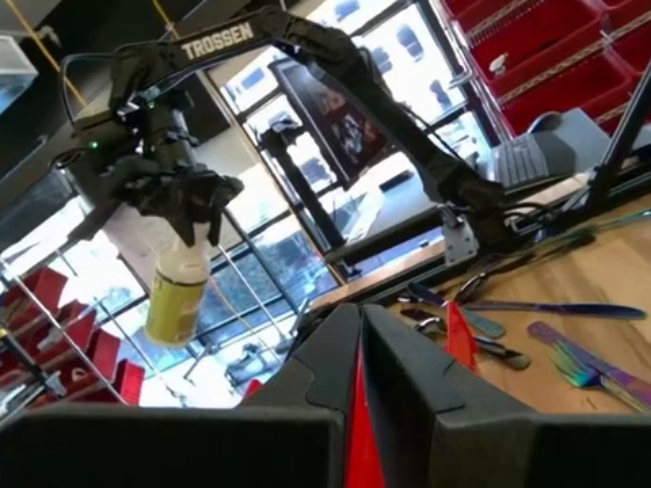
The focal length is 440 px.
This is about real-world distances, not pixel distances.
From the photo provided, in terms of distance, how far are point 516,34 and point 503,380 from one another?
233.4 cm

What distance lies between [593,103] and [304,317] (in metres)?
2.121

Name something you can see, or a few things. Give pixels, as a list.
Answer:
- clear spray bottle (175, 293)

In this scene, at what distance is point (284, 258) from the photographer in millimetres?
3748

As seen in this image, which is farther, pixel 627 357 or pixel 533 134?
pixel 533 134

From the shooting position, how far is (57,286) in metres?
3.540

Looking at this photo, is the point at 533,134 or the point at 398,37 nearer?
the point at 533,134

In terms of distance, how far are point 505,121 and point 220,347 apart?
302.5 cm

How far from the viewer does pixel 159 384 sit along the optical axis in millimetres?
3987

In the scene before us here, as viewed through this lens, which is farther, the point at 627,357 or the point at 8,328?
the point at 8,328

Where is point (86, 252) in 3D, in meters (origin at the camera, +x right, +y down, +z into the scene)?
(-2.126, 0.078, 3.845)

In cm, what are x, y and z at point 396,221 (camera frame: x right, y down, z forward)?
(19.9, -6.3, 123.8)

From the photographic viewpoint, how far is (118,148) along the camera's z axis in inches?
22.38

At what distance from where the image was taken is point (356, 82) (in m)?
0.601

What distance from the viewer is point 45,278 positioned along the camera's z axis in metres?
3.490

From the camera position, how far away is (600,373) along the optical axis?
38.9cm

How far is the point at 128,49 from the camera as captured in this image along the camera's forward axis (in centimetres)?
55.2

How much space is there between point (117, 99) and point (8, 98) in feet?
11.896
